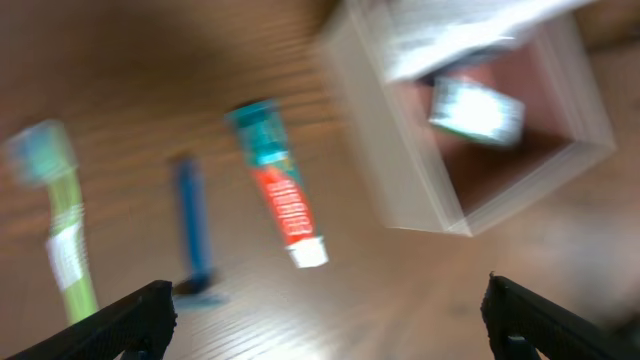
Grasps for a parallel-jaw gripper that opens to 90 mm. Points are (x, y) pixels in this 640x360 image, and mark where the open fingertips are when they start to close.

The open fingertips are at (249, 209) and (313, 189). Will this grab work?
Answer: Yes

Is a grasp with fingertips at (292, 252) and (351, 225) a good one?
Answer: No

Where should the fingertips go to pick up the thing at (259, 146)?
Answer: [[254, 198], [302, 178]]

